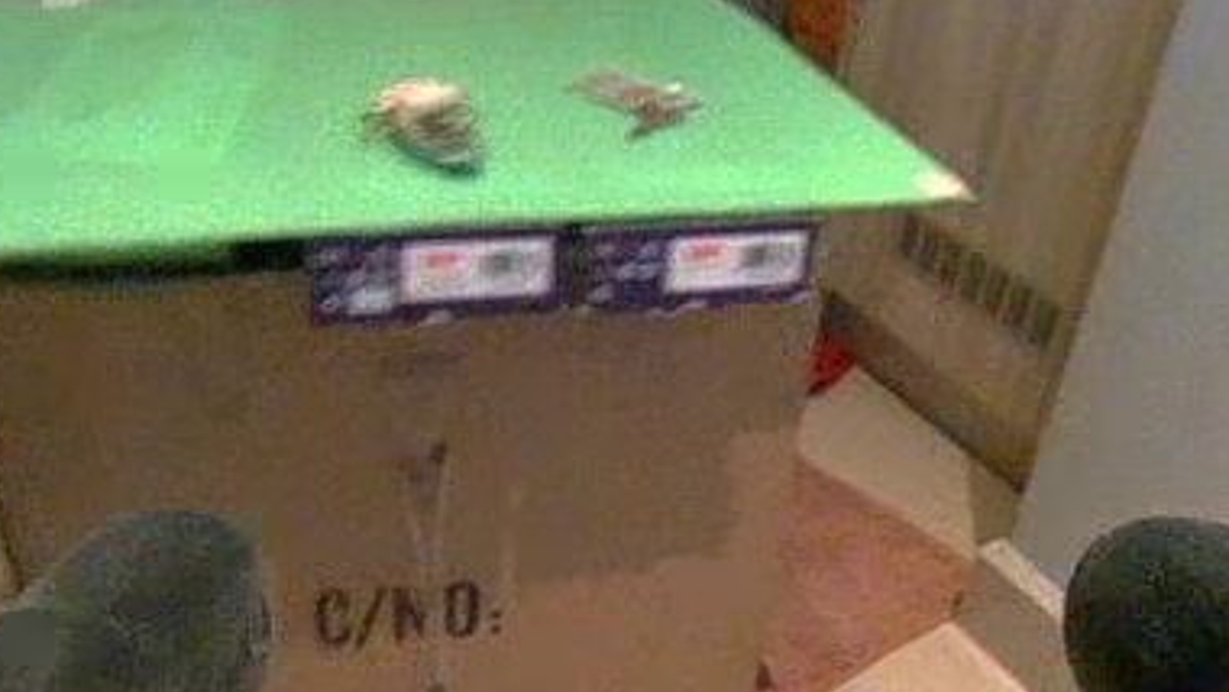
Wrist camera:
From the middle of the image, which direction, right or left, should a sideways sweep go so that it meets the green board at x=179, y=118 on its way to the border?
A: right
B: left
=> B
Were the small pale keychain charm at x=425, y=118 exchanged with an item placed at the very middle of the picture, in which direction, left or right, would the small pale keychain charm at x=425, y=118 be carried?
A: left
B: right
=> B
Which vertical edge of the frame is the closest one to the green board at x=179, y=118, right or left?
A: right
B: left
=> B
